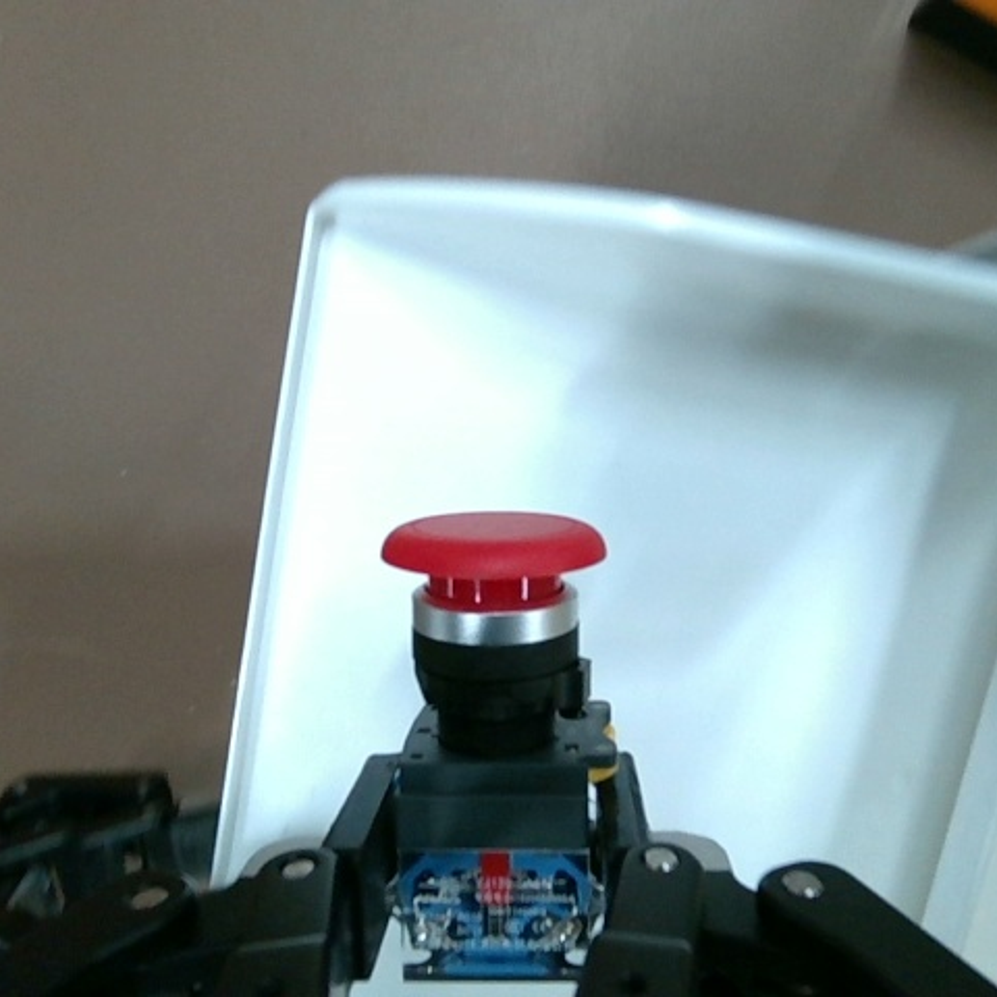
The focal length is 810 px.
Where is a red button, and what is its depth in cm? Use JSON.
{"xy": [493, 561], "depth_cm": 13.4}
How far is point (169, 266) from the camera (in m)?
0.35
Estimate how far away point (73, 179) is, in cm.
34.8
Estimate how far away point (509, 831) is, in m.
0.13
